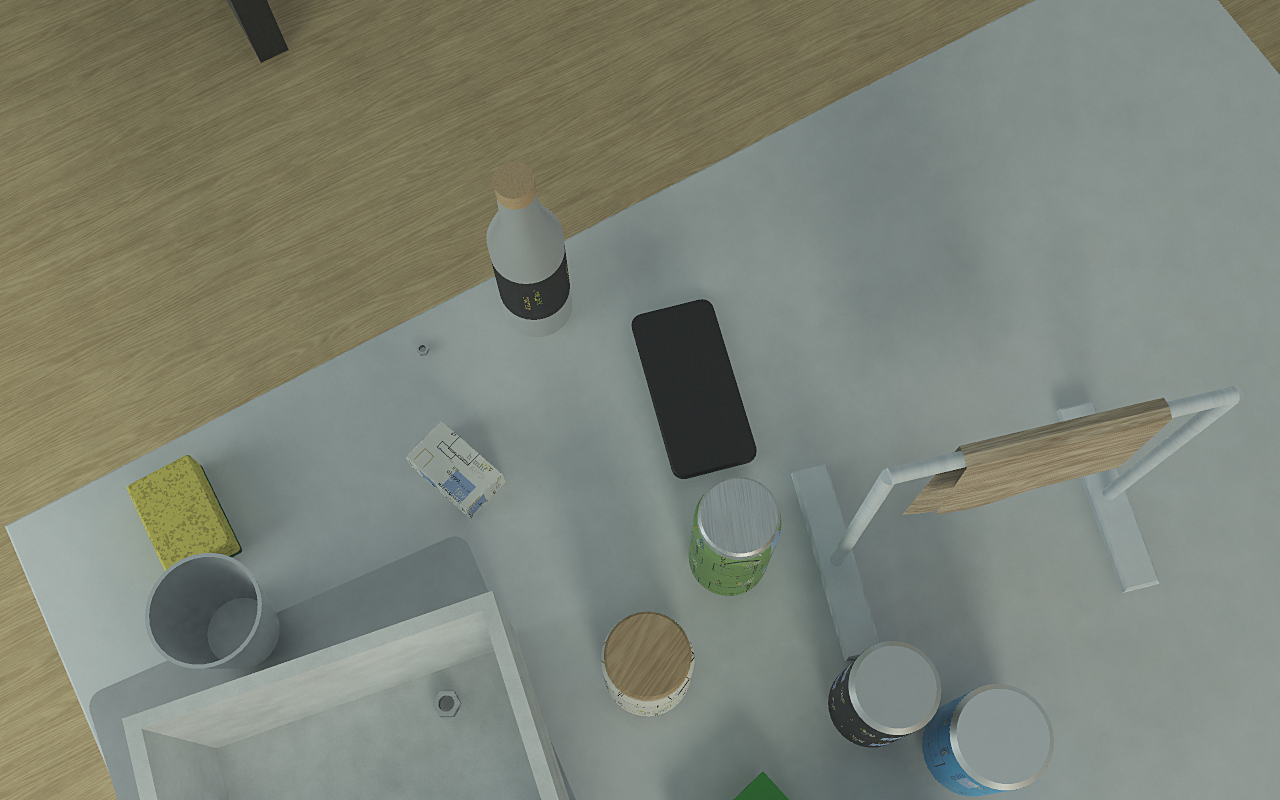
I need to know which is nearer the camera, the can at pixel (884, 694) or the box at pixel (456, 469). Answer: can
I need to know which is nearer the camera, the jar at pixel (647, 663) or the spot at pixel (789, 299). Answer: jar at pixel (647, 663)
I need to know which is nearer the camera, the sponge at pixel (182, 513) or the spot at pixel (56, 682). Answer: sponge at pixel (182, 513)
I need to know which is nearer the camera, the spot at pixel (795, 322) or the spot at pixel (410, 64). Answer: spot at pixel (795, 322)
